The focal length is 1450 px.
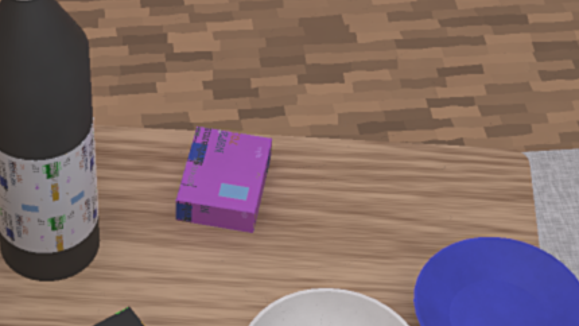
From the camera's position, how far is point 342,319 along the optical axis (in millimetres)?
1195

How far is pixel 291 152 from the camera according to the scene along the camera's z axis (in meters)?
1.347

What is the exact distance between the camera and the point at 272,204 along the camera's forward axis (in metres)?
1.304

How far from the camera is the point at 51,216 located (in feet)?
3.825

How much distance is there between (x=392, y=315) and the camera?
117.6 centimetres

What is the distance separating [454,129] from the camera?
7.407ft

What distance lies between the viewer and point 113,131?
135.1 cm

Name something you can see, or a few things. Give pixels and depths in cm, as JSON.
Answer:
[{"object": "bottle", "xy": [38, 128], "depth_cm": 108.8}, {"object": "box", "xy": [224, 179], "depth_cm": 128.1}]

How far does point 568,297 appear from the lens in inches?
48.61

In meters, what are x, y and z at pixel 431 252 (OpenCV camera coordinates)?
(0.124, 0.078, 1.278)
